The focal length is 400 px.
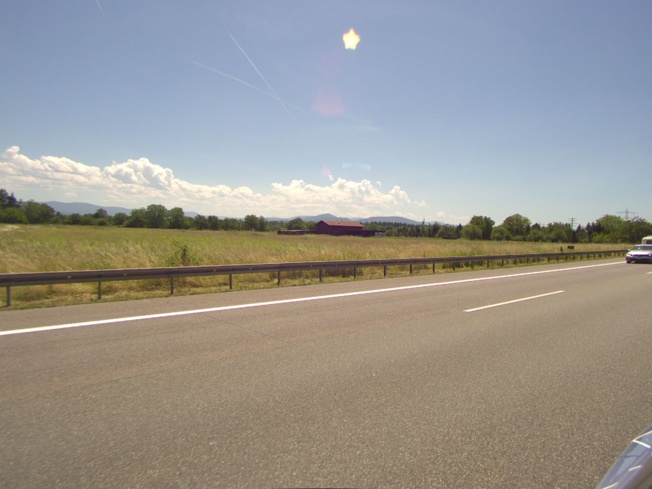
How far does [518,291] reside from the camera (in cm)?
1223

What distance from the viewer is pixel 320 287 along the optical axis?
13580 millimetres

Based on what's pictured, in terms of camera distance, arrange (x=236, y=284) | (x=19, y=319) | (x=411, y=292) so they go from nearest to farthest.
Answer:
(x=19, y=319) → (x=411, y=292) → (x=236, y=284)

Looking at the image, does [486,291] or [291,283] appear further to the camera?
[291,283]

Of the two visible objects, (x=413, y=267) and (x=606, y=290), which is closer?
(x=606, y=290)

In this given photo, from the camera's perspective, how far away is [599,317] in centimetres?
804

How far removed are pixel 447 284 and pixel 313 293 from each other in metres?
5.47

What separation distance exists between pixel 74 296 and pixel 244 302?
5.38m

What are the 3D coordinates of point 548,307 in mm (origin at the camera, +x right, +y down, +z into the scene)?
(5131, 1398, 9394)

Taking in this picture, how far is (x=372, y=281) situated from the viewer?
15284 mm

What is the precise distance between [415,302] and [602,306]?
4.19 metres

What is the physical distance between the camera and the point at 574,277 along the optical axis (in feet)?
55.1

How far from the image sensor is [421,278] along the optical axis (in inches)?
664

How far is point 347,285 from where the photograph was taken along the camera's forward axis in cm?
1404

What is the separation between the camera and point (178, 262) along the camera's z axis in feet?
47.5

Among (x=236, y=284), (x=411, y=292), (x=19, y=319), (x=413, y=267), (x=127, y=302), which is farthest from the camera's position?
(x=413, y=267)

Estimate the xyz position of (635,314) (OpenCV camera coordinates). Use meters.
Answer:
(6.38, 1.39, 8.45)

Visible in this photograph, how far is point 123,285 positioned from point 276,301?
576 centimetres

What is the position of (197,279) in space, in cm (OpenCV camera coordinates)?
(-462, 120, 1447)

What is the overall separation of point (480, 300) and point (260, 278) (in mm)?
8941

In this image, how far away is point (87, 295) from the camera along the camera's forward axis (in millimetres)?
11547

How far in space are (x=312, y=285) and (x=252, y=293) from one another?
2.88 meters

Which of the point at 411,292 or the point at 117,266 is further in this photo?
the point at 117,266
